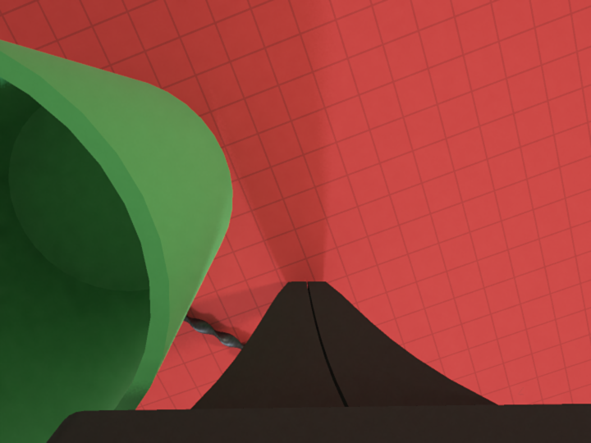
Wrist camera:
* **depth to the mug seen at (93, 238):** 5.2 inches
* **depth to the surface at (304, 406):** 2.2 inches
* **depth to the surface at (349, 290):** 5.7 inches
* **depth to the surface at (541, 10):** 4.8 inches
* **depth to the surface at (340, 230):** 5.5 inches
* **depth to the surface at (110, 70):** 4.8 inches
